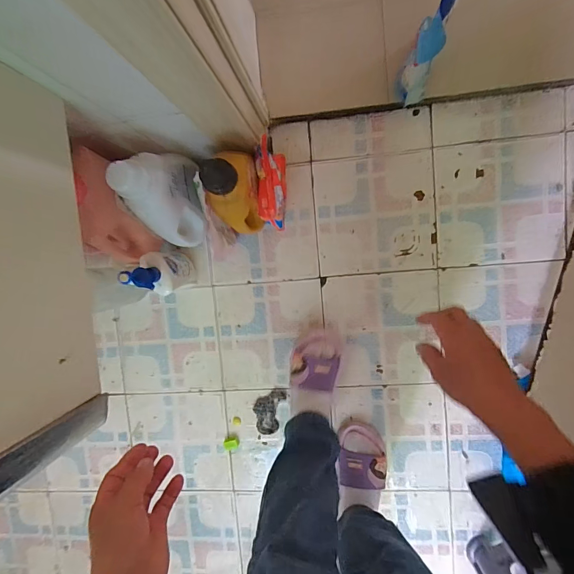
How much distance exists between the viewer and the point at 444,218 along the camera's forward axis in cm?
76.3

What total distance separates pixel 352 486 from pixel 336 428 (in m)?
0.12

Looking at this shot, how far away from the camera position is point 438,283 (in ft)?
2.55

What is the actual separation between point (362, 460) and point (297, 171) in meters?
0.62

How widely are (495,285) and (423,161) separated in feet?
0.96

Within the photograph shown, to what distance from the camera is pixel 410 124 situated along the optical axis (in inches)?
29.88

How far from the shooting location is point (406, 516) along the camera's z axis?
0.85 meters

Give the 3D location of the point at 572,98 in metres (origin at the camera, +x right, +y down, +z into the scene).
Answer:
(0.549, -0.362, 0.722)

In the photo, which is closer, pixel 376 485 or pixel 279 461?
pixel 279 461

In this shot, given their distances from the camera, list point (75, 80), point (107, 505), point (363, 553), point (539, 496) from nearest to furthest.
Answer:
1. point (539, 496)
2. point (107, 505)
3. point (75, 80)
4. point (363, 553)

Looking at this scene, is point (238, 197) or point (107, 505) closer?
point (107, 505)

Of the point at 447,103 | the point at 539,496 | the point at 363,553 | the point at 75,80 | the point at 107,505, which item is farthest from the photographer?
the point at 447,103

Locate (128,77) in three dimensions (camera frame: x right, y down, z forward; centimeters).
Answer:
(-22.4, -29.5, 52.7)

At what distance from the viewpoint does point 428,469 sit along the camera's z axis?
0.82 meters

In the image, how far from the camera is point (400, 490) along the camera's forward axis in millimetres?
828

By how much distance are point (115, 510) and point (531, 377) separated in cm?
73.0

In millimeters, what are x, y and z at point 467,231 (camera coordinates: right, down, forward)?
(367, -114, 764)

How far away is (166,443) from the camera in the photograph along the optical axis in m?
0.91

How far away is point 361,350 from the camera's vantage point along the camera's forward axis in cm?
81.8

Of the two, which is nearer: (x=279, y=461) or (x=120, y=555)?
(x=120, y=555)

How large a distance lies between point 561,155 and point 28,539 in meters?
1.51

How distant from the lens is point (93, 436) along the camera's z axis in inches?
34.51

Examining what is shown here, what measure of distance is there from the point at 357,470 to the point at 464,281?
45.0 centimetres
